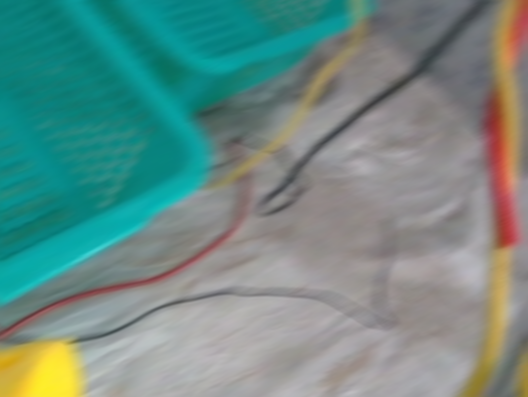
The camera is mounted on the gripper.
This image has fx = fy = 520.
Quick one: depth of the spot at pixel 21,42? Approx. 356 mm.
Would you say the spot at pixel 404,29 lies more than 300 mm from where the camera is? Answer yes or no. Yes.
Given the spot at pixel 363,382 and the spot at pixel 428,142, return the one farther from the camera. The spot at pixel 428,142.
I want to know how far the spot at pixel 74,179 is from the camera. Approx. 360 mm.
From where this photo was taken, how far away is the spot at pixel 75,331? Approx. 317 mm.
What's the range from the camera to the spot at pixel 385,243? Approx. 464 mm.
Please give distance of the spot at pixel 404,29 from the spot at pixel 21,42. Approx. 557 mm.
